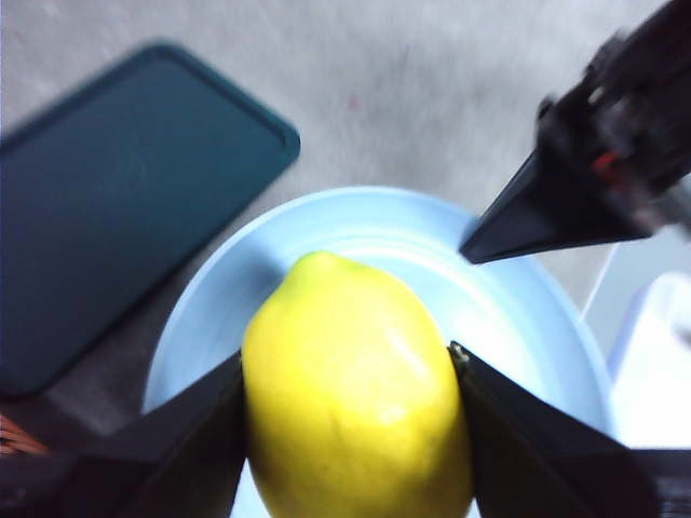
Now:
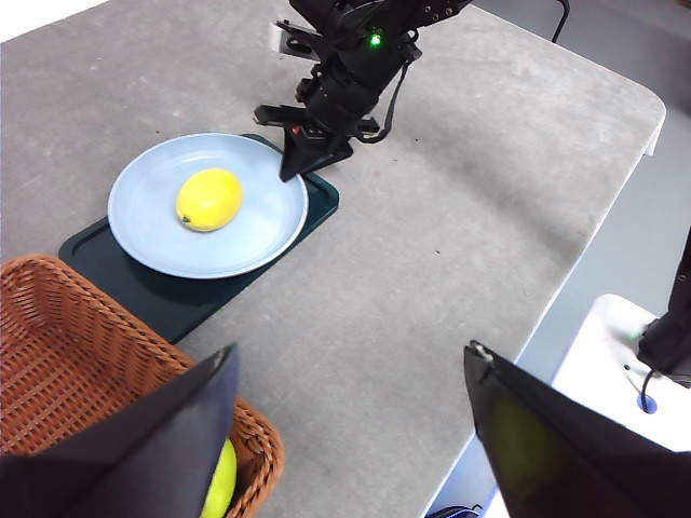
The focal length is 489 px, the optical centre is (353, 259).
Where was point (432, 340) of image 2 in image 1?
hidden
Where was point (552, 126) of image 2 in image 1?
[584, 32]
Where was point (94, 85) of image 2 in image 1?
out of view
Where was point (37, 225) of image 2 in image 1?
out of view
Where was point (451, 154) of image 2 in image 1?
[456, 73]
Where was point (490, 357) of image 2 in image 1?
on the gripper
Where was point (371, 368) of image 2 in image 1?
hidden
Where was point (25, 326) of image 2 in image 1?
out of view
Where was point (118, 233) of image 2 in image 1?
out of view
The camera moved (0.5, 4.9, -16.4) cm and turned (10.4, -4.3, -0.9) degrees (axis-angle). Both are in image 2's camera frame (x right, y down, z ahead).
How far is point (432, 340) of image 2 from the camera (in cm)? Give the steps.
Match in image 1: hidden, so can't triangulate
Depth by eye: about 47.7 cm
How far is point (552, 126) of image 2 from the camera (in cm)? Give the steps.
Match in image 1: (584, 32)
Lens distortion: small
With the camera's turn undone = (584, 32) rotated by (-10.4, 4.3, 0.9) degrees = (617, 130)
Disparity in x = 617 - 552 = 65 px
Pixels from centre = 617 - 353 = 264 px
Depth = (focal length * move right - pixels from centre * move ahead) / disparity = (489 * 0.5 - 264 * (-16.4)) / 65 = (244.5 - (-4329.6)) / 65 = 4574.1 / 65 = 70.4 cm
